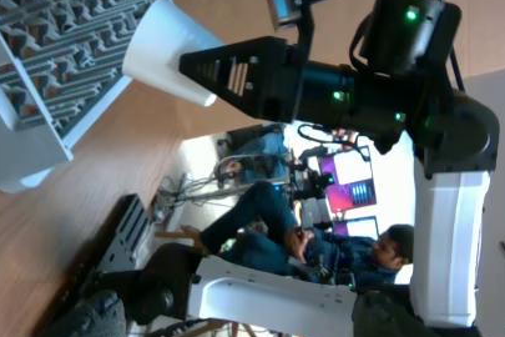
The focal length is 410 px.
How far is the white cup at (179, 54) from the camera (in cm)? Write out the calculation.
Actual size ~ 6.4 cm
Edges: (164, 90), (194, 21)
Size in pixels = sqrt((194 - 164)**2 + (90 - 21)**2) = 75 px
Distance = focal length * actual size / size in pixels = 410 * 6.4 / 75 = 35.0 cm
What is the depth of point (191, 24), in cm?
35.0
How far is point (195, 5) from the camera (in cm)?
85.8
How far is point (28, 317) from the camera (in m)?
0.448
